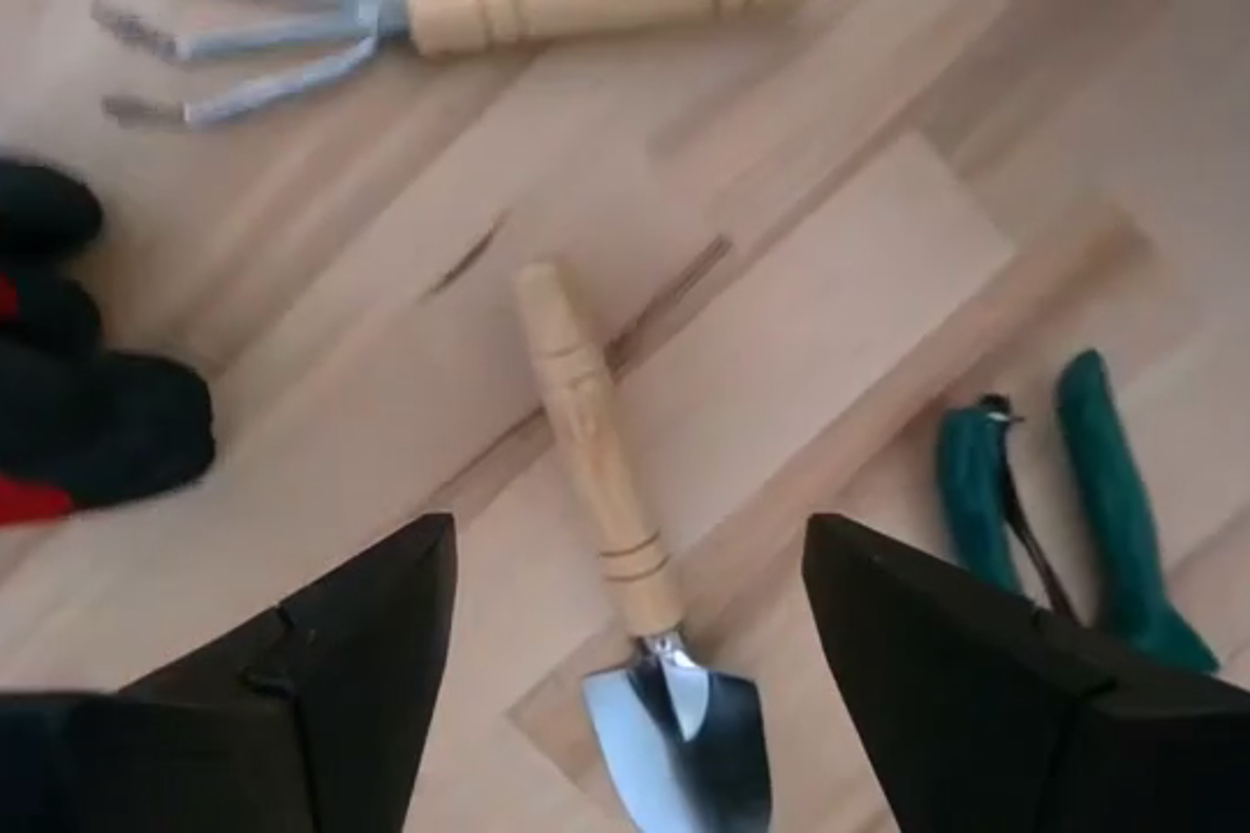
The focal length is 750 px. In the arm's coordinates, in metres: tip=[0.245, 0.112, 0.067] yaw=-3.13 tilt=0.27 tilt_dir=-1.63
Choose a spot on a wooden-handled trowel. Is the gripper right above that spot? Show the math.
Wooden-handled trowel: at (626, 526)
Going straight down, the gripper lands at: (608, 485)
Error right in the image ≈ 0.004 m
Error up in the image ≈ -0.010 m
Image right, in the arm's axes = (cos(yaw), sin(yaw)) = (cos(-3.13), sin(-3.13)) = (-1.000, -0.012)
Image up, in the arm's axes = (-sin(yaw), cos(yaw)) = (0.012, -1.000)
Move = error right × image right + error up × image up = 0.004 × (-1.000, -0.012) + (-0.010) × (0.012, -1.000) = (-0.004, 0.010) m
Target = tip + move = (0.245, 0.112) + (-0.004, 0.010) = (0.241, 0.122) m
Length of the move = √((-0.004)² + 0.010²) = 0.011 m
Lined up (within 0.02 m)? 0.011 < 0.02, so yes
